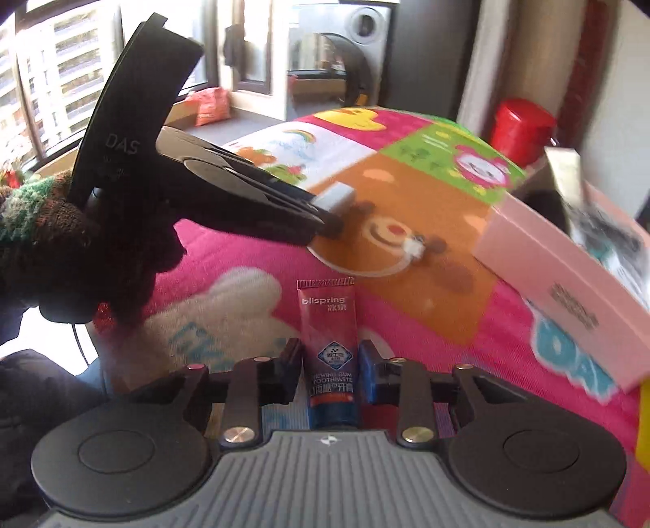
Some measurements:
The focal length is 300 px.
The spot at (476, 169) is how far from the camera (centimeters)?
Its depth is about 37 cm.
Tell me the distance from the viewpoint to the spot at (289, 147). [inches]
That's 14 in.
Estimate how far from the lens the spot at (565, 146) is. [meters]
I'd say 1.20 m.
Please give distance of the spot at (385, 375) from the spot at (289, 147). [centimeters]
They're about 32 cm apart.
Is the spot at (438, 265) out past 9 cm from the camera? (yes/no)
yes
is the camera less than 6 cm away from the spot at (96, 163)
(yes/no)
no
